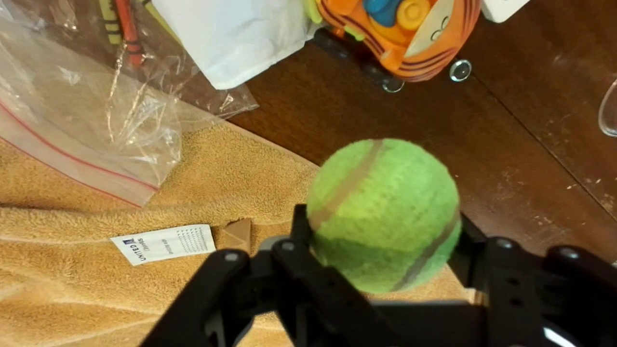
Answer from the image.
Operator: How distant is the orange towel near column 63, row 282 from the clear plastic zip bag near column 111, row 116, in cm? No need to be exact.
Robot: 19 centimeters
